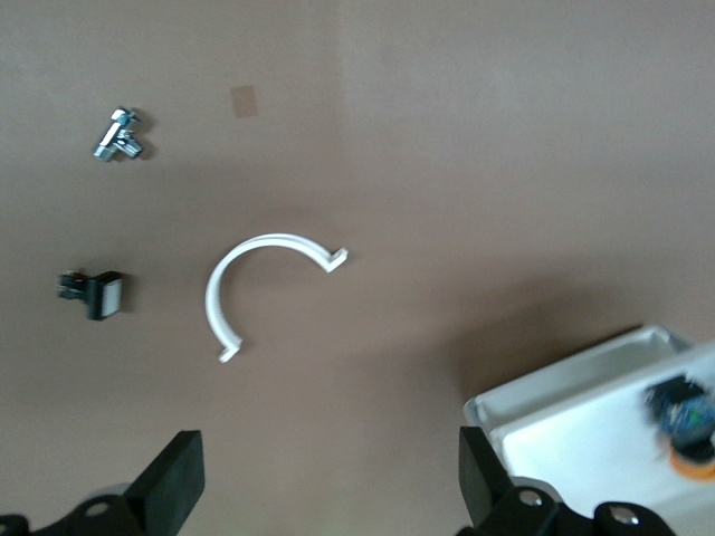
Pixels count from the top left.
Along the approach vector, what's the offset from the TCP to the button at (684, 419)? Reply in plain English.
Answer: That'd be 26.2 cm.
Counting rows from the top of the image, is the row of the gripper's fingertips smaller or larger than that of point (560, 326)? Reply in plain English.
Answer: The row number is larger for the gripper's fingertips.
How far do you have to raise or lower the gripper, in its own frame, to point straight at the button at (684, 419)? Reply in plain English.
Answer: The TCP, moving up or down in the gripper's own frame to center on the button at (684, 419), needs to go 10.9 cm down.
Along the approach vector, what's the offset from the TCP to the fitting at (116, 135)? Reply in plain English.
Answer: That'd be 29.0 cm.
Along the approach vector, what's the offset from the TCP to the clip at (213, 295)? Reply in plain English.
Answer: That'd be 33.6 cm.
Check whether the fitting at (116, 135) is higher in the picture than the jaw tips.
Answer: Yes.
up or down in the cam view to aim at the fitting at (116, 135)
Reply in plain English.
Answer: It has to go up to point at the fitting at (116, 135).
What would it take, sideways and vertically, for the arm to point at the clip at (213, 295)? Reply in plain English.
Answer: Move the gripper 16.0 cm to the left and 0.7 cm up.
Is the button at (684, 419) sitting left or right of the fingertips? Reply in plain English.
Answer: Right.
